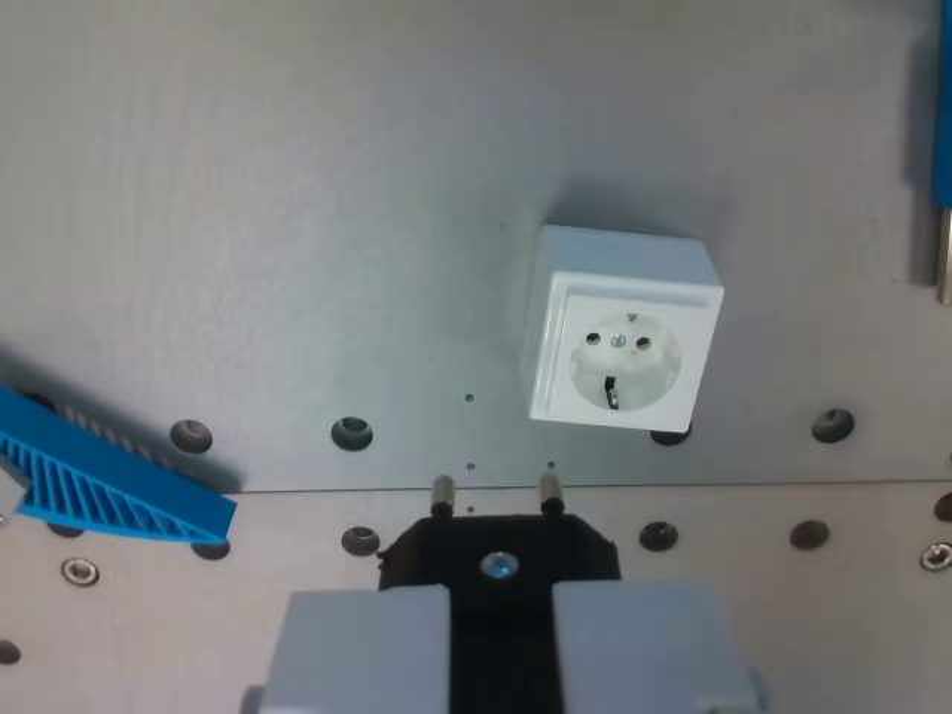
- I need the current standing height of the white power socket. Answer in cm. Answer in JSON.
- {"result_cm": 4.9}
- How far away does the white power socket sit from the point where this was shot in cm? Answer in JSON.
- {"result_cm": 33.9}
